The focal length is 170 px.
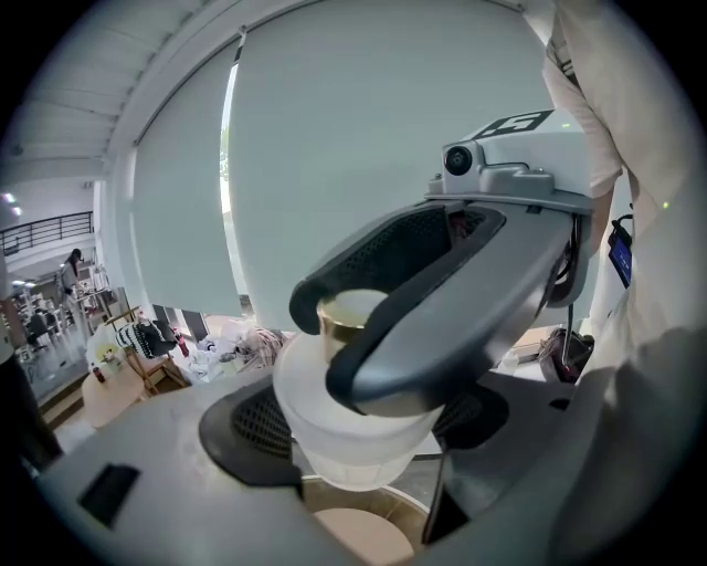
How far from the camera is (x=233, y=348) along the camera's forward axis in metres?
0.644

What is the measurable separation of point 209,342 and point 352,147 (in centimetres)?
148.3

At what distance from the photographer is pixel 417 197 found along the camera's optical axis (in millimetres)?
489

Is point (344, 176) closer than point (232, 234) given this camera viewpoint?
Yes

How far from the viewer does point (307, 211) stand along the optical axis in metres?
0.573

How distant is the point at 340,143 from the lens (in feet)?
1.587

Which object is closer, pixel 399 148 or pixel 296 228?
pixel 399 148

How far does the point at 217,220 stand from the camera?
0.663 metres

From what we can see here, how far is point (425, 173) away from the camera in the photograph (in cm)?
46.1

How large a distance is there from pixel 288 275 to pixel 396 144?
62.5 centimetres

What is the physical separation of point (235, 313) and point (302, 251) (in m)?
0.531

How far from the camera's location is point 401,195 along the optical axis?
498 mm

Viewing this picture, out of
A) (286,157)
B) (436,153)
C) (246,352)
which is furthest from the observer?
(246,352)

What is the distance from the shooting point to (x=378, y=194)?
51.1 centimetres

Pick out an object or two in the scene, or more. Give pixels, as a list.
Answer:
- container [347, 432]

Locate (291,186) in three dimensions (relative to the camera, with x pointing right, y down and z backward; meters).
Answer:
(-0.229, -0.355, -0.558)

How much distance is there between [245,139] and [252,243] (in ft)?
1.574

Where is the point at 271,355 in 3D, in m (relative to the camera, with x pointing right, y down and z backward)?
(-0.362, 0.333, -0.668)
